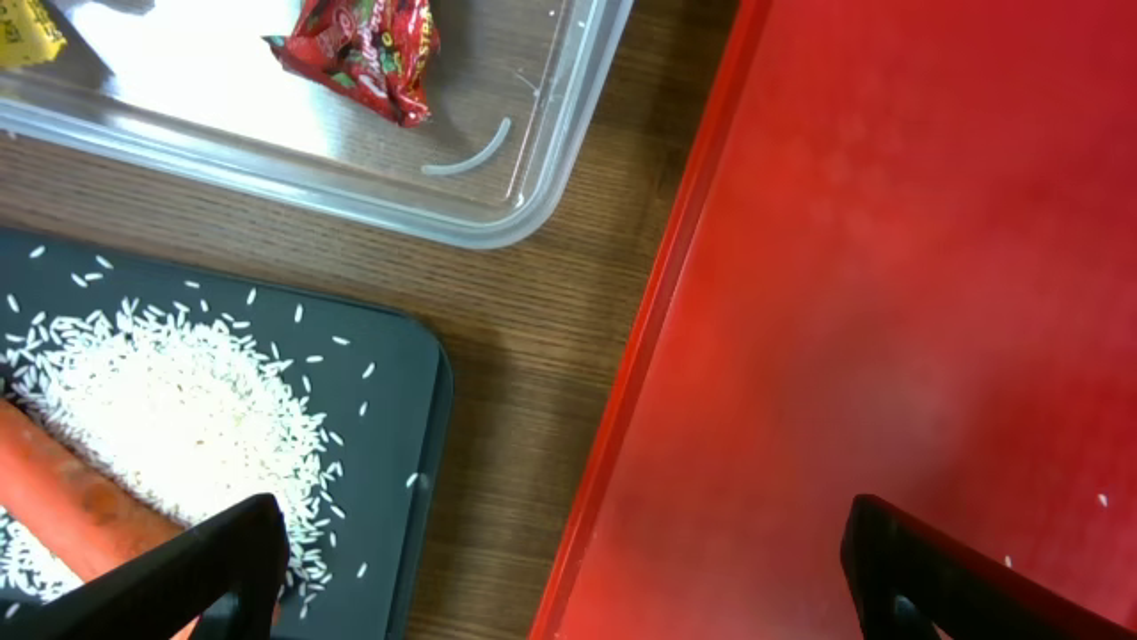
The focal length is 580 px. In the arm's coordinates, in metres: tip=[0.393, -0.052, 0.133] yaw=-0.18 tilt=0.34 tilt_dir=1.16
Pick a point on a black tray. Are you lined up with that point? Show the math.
Black tray: pixel (397, 438)
Going straight down, the gripper lands at: (539, 358)
Gap right in the image ≈ -0.057 m
Gap up in the image ≈ -0.032 m
Image right, in the arm's axes = (cos(yaw), sin(yaw)) = (cos(-0.18), sin(-0.18)) = (0.984, -0.179)
Image up, in the arm's axes = (-sin(yaw), cos(yaw)) = (0.179, 0.984)
Move = gap right × image right + gap up × image up = -0.057 × (0.984, -0.179) + (-0.032) × (0.179, 0.984) = (-0.062, -0.021) m
New position = tip + move = (0.393, -0.052) + (-0.062, -0.021) = (0.331, -0.073) m
Length of the move = √((-0.062)² + (-0.021)²) = 0.065 m
Lined up (within 0.02 m)? 0.065 ≥ 0.02, so no
